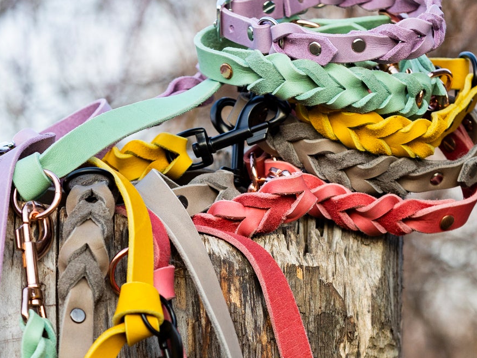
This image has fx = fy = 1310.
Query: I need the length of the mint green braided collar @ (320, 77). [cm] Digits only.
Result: 15.9
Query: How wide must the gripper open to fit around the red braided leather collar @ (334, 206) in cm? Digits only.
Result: 2.4
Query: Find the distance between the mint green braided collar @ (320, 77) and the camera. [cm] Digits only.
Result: 82.1
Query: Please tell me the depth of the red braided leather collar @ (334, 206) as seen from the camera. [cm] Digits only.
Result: 82.4
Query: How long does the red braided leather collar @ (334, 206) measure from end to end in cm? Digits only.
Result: 17.1
